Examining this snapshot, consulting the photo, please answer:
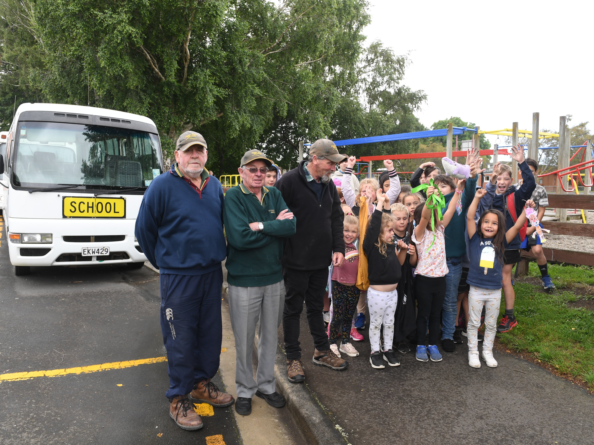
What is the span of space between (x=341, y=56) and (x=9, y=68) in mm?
21148

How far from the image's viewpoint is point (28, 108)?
645cm

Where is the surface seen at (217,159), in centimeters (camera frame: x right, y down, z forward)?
(-502, -399, 2584)

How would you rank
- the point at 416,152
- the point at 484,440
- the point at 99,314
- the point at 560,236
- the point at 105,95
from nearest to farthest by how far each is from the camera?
the point at 484,440, the point at 99,314, the point at 560,236, the point at 105,95, the point at 416,152

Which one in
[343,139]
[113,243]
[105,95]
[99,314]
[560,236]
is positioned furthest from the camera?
[343,139]

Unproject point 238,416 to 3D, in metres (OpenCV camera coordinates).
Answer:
(-0.45, 1.50, 3.14)

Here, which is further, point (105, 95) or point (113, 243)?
point (105, 95)

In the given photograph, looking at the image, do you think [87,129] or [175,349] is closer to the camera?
[175,349]

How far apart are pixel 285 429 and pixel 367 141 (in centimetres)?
1904

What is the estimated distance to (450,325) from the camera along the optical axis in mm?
4238

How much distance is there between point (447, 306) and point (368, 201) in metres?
1.35

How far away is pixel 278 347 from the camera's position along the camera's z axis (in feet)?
14.0

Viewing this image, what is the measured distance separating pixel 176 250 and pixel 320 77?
20.1 m

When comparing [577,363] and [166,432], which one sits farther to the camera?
[577,363]

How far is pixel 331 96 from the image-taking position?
21.1 meters

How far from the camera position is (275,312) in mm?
3302

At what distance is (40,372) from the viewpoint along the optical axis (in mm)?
3663

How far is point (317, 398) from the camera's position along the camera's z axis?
3235 millimetres

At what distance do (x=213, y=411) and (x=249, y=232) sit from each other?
147 centimetres

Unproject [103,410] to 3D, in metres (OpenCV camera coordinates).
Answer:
(-1.49, 1.45, 3.12)

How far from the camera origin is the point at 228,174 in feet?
92.4

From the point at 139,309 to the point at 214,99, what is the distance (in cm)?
1056

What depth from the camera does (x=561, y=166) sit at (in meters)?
11.3
